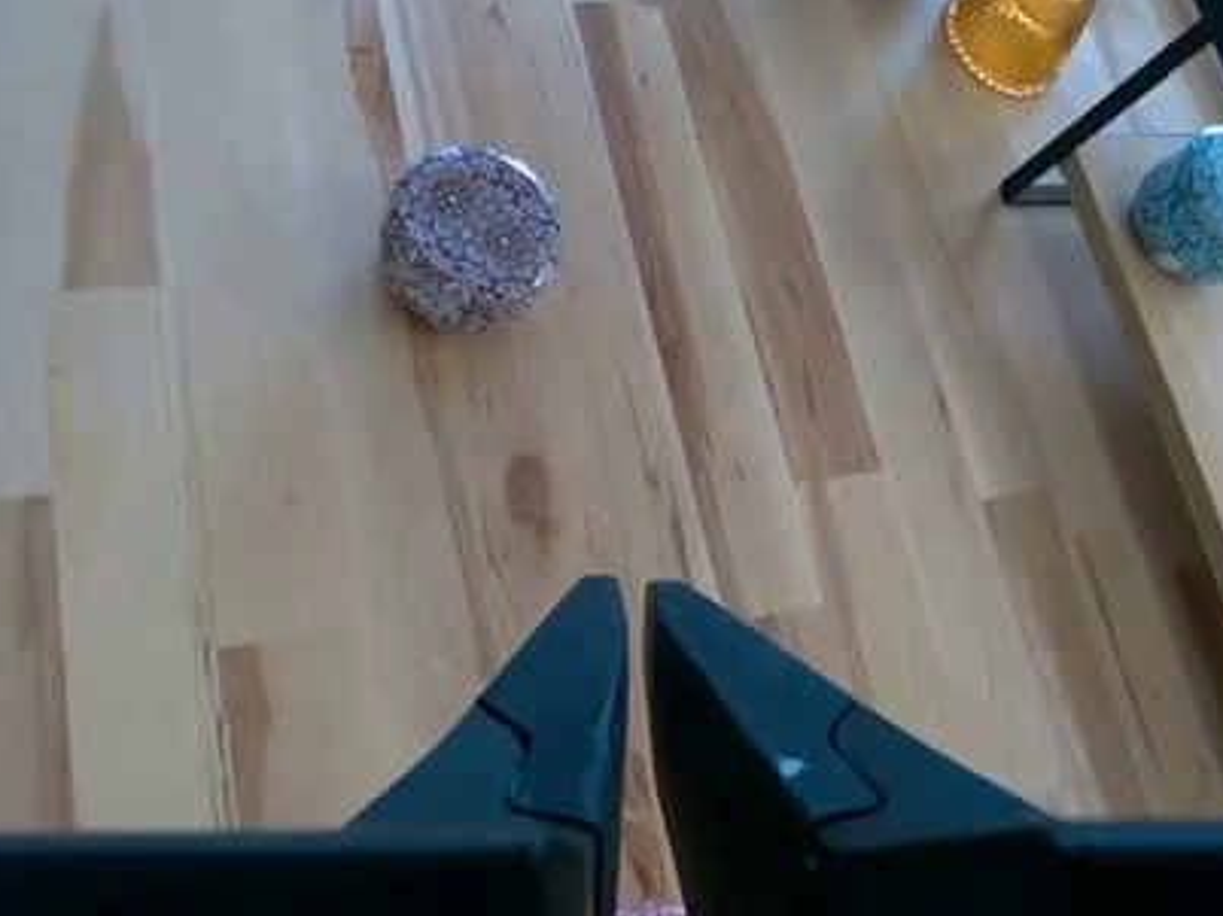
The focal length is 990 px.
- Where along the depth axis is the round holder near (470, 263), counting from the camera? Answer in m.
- 0.336m.
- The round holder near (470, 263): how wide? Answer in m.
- 0.061m wide.
